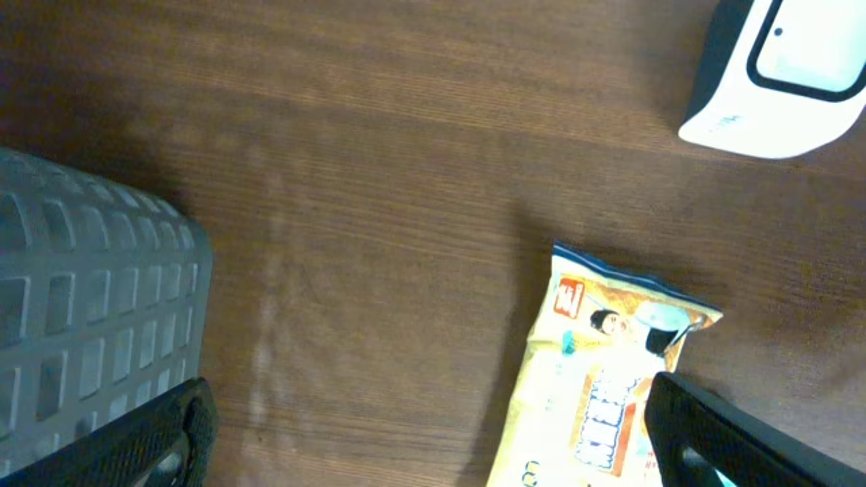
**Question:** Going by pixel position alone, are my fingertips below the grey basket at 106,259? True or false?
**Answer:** true

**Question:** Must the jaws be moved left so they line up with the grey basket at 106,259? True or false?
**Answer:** true

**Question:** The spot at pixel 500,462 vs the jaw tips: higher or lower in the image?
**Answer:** lower

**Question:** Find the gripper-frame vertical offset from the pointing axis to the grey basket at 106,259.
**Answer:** 2.5 cm down

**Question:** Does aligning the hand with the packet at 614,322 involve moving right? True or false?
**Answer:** true

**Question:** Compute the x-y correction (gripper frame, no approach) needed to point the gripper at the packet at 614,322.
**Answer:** 12.7 cm right, then 11.3 cm down

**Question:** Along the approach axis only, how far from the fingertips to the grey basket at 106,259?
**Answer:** about 11.2 cm

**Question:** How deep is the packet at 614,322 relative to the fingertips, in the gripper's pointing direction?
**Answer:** about 18.3 cm

